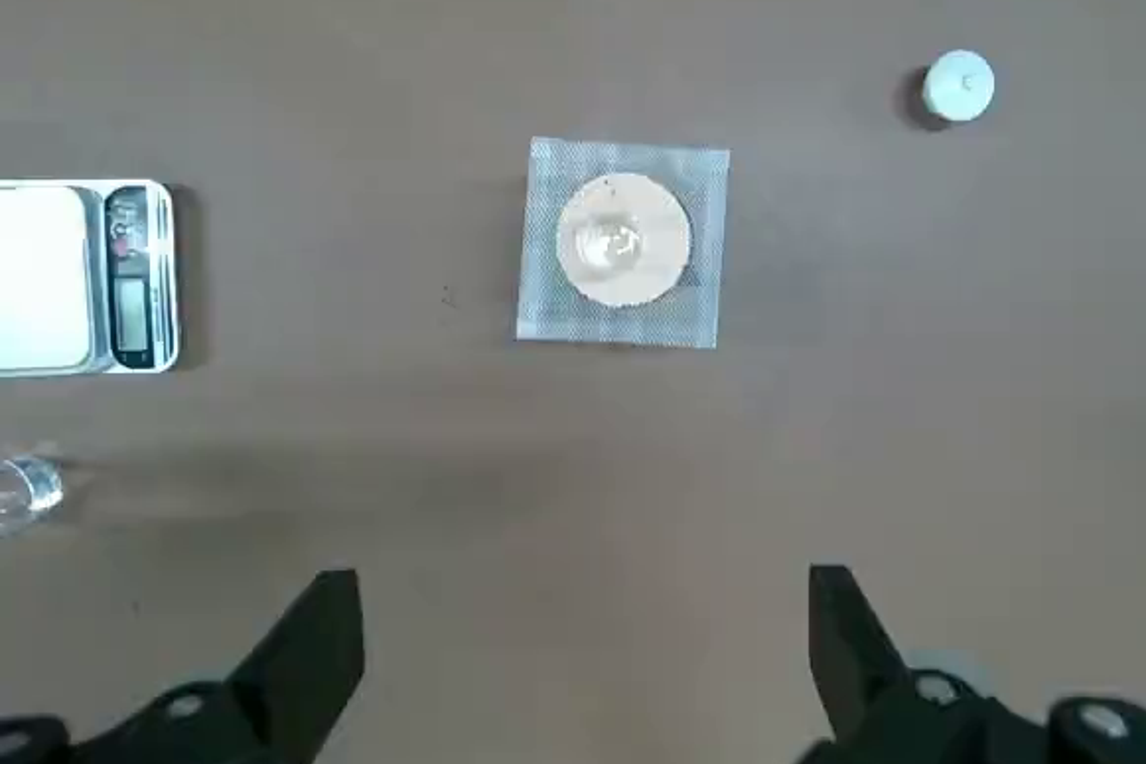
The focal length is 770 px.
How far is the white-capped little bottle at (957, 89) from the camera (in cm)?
55.9
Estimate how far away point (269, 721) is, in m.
0.108
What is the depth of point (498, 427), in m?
0.610
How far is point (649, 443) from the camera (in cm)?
61.2
